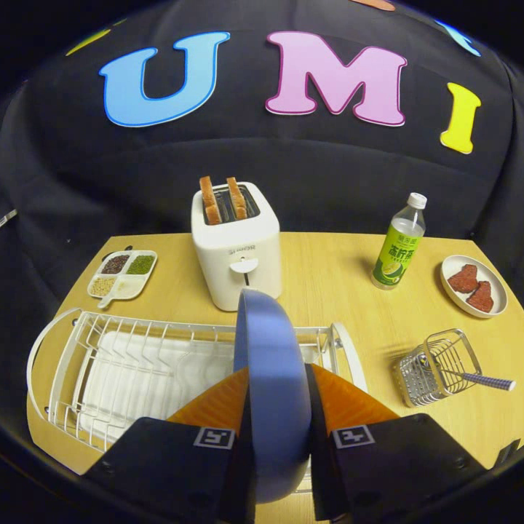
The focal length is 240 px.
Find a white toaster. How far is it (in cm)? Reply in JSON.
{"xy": [237, 244], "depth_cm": 30.7}
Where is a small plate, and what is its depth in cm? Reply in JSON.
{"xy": [457, 260], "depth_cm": 50.2}
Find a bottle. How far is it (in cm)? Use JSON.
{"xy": [405, 230], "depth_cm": 35.6}
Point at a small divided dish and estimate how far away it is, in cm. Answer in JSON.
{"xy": [124, 282], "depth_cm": 42.4}
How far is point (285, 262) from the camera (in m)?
0.515
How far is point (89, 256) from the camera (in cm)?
61.9
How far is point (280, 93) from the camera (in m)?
0.371
